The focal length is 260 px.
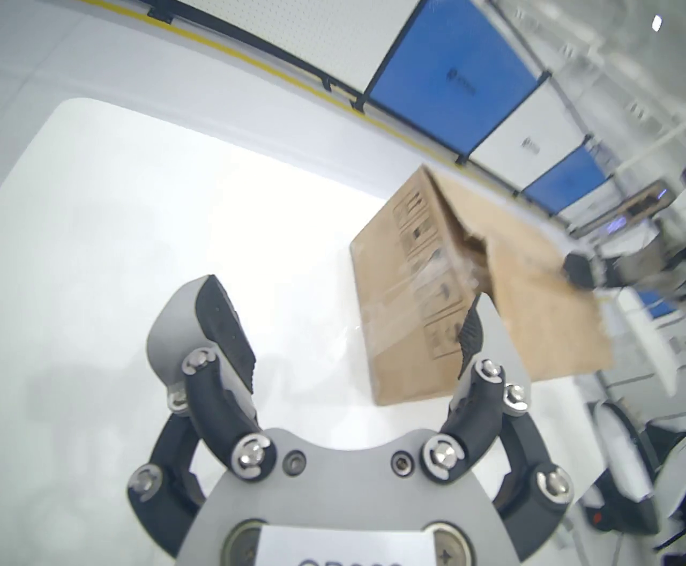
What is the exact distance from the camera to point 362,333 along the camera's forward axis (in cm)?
34.0

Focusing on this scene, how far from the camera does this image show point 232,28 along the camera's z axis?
63.28 inches

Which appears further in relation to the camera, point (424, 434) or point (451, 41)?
point (451, 41)

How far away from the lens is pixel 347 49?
73.83 inches

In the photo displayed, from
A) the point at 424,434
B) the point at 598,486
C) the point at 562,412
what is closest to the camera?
the point at 424,434

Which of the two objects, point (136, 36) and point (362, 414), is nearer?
point (362, 414)

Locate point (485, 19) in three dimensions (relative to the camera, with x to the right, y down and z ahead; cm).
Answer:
(104.4, -202.9, 177.8)

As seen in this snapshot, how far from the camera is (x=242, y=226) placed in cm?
32.1

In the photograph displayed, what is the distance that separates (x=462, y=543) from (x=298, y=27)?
250.6cm

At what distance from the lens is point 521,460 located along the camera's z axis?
6.7 centimetres

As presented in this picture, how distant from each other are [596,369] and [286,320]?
0.38m

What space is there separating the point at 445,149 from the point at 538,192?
1951 mm

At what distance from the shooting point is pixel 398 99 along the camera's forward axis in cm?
229.8

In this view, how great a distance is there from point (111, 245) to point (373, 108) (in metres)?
2.78

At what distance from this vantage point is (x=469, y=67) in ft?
6.90

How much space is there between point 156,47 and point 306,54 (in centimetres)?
104.5

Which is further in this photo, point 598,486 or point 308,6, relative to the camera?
point 308,6

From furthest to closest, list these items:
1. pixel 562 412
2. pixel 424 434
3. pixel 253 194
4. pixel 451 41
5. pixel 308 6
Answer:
pixel 451 41, pixel 308 6, pixel 562 412, pixel 253 194, pixel 424 434

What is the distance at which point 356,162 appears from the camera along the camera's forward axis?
1.81 meters

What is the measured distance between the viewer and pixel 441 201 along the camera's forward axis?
0.27 meters

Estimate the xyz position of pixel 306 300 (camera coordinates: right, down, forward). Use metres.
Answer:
(-0.053, 0.022, 0.319)

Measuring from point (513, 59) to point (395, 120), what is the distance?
3.708ft

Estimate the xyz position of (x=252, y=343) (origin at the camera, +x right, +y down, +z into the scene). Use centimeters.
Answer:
(-10.0, 6.3, 26.1)
